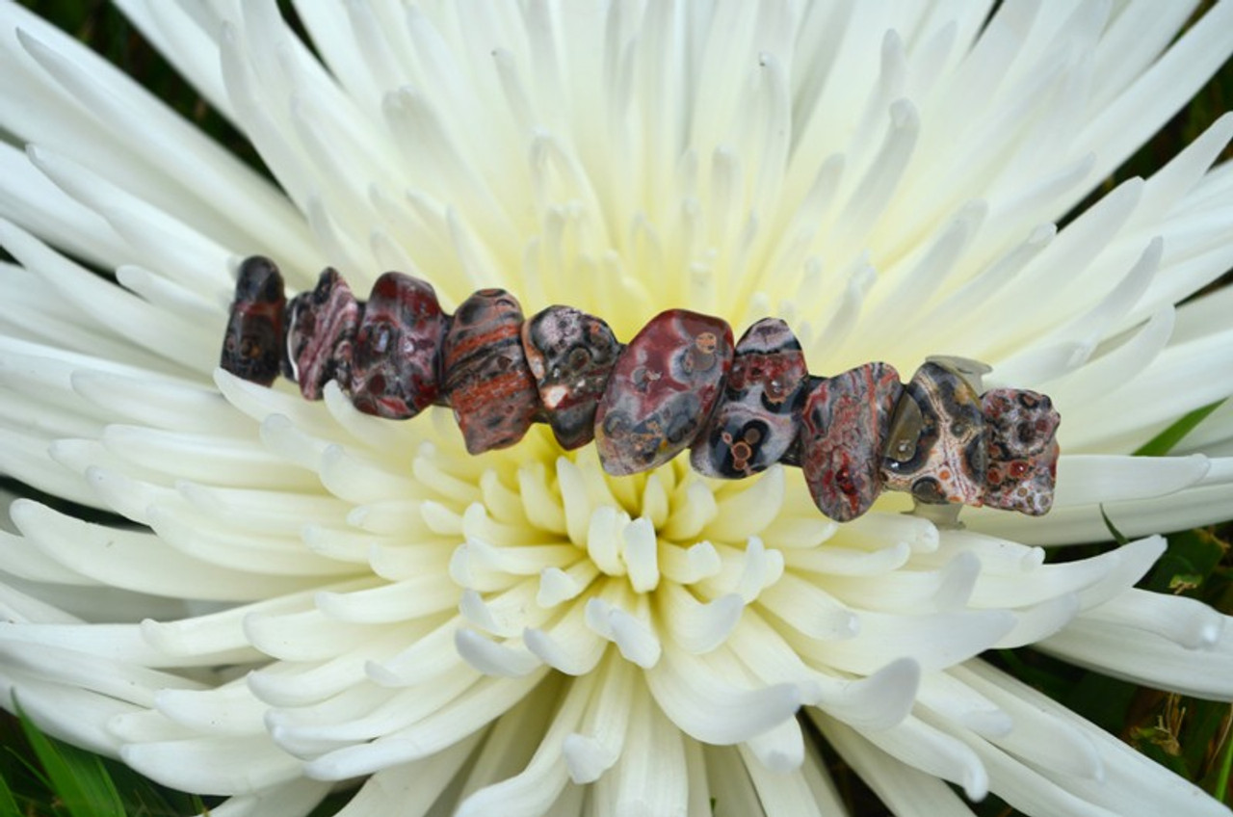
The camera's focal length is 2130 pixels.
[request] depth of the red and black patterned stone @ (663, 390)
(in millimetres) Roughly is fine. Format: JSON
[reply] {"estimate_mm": 224}
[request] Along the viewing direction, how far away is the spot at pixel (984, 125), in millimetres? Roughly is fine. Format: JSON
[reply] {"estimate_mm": 240}
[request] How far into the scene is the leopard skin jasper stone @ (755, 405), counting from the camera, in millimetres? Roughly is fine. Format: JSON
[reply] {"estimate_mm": 225}
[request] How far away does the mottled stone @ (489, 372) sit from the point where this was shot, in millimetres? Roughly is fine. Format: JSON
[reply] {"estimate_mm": 229}
